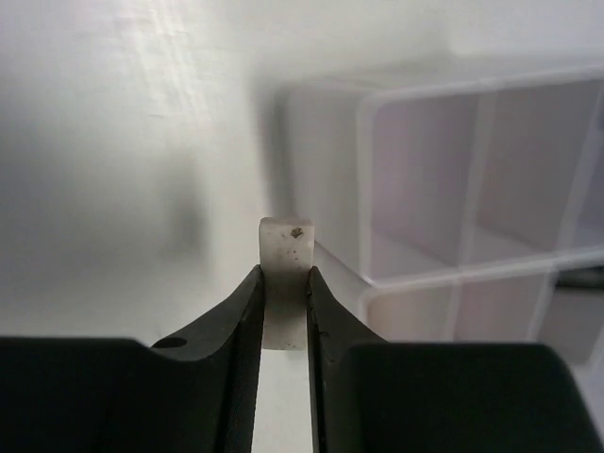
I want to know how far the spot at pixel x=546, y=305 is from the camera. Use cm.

It's 25.8 cm away.

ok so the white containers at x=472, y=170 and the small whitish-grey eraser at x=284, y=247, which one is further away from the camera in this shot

That's the white containers.

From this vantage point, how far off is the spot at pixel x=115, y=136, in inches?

6.5 in, roughly.

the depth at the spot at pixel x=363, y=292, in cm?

The camera is 19.5 cm from the spot at pixel x=363, y=292.

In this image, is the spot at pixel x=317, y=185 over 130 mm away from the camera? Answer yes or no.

yes

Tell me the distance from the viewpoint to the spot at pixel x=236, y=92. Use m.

Depth: 0.185 m.

